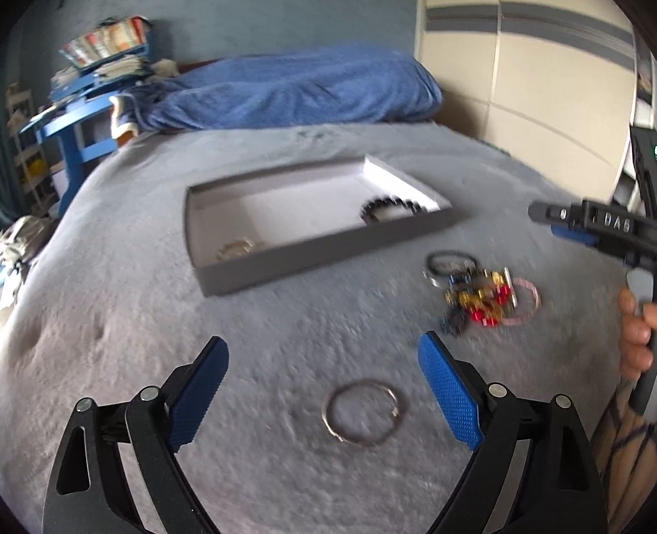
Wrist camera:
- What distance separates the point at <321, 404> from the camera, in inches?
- 5.9in
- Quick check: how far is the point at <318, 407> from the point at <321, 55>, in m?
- 1.396m
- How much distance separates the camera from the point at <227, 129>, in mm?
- 803mm
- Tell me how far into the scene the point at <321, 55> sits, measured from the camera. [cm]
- 98.2cm
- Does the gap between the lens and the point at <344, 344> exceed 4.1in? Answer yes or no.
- yes
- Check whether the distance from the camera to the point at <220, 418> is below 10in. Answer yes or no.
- yes
